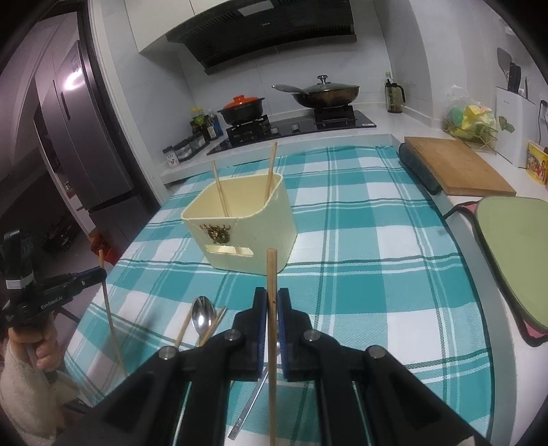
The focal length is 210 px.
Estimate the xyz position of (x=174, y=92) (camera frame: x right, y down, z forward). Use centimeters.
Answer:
(-56.6, -85.3, 92.8)

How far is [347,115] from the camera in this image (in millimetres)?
760

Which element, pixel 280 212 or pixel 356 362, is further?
pixel 280 212

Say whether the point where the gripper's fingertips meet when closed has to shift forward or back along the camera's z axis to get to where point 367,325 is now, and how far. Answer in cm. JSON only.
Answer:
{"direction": "forward", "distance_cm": 10.4}

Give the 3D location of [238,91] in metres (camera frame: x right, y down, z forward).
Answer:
(-0.197, -0.889, 1.053)

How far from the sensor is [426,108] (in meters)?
0.55

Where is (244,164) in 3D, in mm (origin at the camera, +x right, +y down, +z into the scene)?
(-102, -285, 782)

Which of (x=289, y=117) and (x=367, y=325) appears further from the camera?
(x=289, y=117)

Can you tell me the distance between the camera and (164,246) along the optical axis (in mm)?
503

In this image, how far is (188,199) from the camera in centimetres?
69.2

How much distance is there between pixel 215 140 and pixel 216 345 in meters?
1.30

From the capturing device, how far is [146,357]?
267mm

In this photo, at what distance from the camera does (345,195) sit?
45.7cm

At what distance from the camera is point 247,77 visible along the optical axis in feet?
3.21

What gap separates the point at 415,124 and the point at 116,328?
3.879 feet

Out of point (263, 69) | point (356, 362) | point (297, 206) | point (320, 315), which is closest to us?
point (356, 362)

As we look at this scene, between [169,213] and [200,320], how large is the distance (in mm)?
483

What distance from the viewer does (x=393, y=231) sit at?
0.33m

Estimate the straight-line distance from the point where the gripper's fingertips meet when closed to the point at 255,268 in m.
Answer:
0.22

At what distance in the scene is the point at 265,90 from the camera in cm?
102.8

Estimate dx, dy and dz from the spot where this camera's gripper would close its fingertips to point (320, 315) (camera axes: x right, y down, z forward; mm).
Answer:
(67, 69, 137)

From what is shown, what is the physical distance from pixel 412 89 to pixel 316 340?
1.09m

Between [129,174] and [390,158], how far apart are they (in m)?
1.10

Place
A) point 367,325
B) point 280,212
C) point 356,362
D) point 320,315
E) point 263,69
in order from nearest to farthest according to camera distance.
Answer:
point 356,362 < point 367,325 < point 320,315 < point 280,212 < point 263,69

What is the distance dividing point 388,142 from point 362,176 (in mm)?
251

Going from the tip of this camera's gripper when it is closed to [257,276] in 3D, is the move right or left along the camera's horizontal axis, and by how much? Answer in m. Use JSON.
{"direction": "left", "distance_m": 0.023}

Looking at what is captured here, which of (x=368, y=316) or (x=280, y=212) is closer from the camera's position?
(x=368, y=316)
